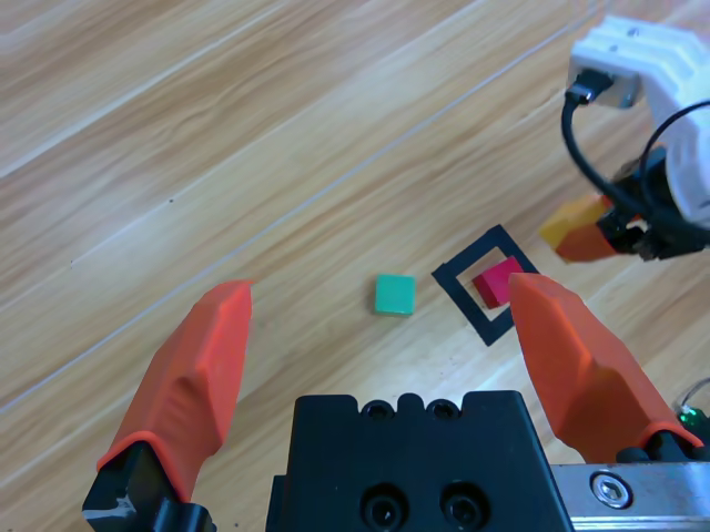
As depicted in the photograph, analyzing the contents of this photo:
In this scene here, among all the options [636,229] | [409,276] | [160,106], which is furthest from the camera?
[160,106]

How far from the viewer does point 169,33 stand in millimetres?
562

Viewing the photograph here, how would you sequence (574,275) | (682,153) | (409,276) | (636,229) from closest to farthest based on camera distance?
(682,153) < (636,229) < (409,276) < (574,275)

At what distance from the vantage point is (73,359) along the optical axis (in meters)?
0.479

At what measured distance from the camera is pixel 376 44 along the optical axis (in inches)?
22.01

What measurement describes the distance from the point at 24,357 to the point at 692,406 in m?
0.736

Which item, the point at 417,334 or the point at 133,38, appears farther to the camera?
the point at 133,38

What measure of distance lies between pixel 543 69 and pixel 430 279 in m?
0.314

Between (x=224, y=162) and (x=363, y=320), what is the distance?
9.98 inches

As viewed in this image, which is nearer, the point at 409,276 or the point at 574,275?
the point at 409,276

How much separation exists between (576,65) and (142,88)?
50.1 centimetres

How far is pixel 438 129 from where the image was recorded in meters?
0.535

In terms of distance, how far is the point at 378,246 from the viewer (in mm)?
506

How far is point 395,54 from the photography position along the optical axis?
0.556 metres

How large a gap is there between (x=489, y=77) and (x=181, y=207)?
1.362 feet

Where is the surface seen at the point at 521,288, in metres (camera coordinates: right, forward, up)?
(0.047, 0.123, -0.005)

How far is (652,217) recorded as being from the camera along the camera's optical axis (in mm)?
277

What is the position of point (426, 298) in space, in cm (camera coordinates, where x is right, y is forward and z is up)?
(8.2, 49.4, -3.3)

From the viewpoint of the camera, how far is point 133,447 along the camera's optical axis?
0.250 feet

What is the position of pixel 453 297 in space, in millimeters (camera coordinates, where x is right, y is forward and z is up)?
(112, 494, -32)

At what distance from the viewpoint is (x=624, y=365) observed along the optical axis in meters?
0.092

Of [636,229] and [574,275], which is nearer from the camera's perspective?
[636,229]

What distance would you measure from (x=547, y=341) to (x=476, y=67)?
53.4 cm
